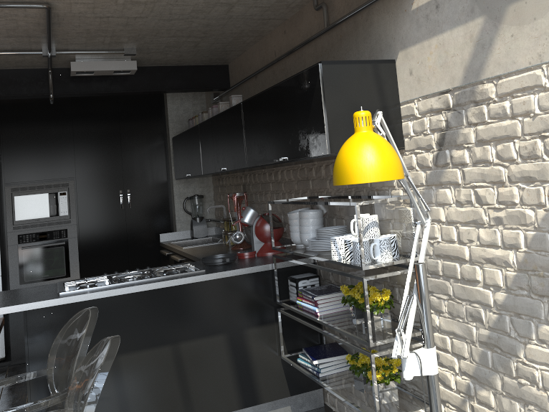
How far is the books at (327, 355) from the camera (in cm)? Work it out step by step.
Endpoints: (305, 356), (346, 351)
Physical span ≈ 23.1 cm
Apparent span = √((346 − 305)² + (356 − 351)²) = 41 px
Focal length ≈ 630 px
Depth = focal length × physical span / apparent span = 630 × 23.1 / 41 = 355.0 cm
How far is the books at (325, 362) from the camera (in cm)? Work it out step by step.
Endpoints: (297, 360), (347, 362)
Physical span ≈ 27.7 cm
Apparent span = √((347 − 297)² + (362 − 360)²) = 50 px
Depth = focal length × physical span / apparent span = 630 × 27.7 / 50 = 349.0 cm
